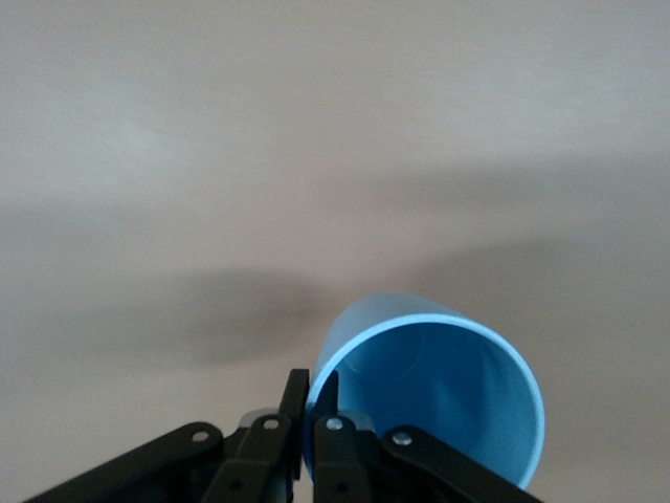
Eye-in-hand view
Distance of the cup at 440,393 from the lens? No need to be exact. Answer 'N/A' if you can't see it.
Roughly 203 mm from the viewpoint.
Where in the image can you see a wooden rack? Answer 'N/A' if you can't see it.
N/A
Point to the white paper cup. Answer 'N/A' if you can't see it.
N/A
